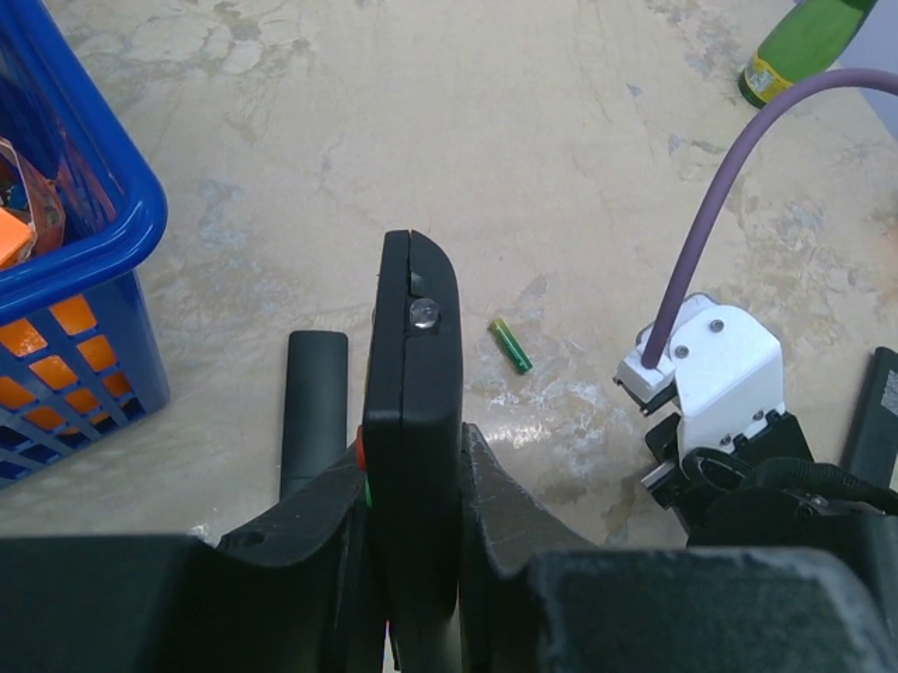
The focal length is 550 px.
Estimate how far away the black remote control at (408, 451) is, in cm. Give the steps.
Real size ~ 1.4 cm
Edges: (363, 451), (459, 451)
Size in the image = 459 - 363 = 96 px
Distance = focal length * real size / size in the image = 550 * 1.4 / 96 = 8.0 cm
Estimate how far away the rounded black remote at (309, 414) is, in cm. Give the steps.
Real size ~ 3.8 cm
Edges: (284, 413), (347, 416)
Size in the image = sqrt((347 - 284)**2 + (416 - 413)**2) = 63 px
Distance = focal length * real size / size in the image = 550 * 3.8 / 63 = 33.2 cm
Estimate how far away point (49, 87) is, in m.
0.165
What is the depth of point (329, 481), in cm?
9.7
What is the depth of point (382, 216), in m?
0.416
